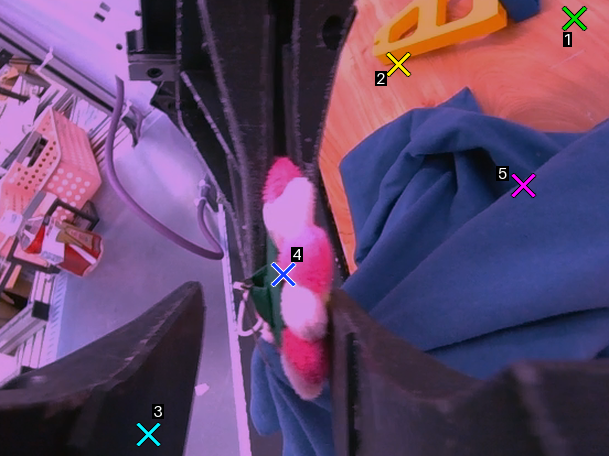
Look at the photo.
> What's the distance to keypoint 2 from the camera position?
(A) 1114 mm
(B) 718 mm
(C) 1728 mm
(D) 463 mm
(D) 463 mm
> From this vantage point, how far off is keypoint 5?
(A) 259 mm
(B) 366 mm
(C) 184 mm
(C) 184 mm
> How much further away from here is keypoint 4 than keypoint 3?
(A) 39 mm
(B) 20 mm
(A) 39 mm
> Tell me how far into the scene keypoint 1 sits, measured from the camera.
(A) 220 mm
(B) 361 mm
(B) 361 mm
